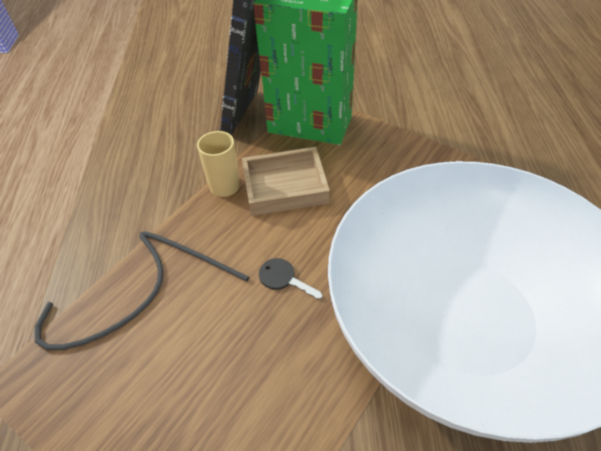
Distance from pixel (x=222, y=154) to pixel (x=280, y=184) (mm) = 67
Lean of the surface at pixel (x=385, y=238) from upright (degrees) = 53
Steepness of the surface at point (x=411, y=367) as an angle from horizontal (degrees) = 31
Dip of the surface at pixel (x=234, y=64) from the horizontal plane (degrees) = 90
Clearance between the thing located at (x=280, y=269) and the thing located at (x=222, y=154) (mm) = 86
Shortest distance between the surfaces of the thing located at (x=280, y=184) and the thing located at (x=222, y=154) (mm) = 5
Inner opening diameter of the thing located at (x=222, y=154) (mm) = 29
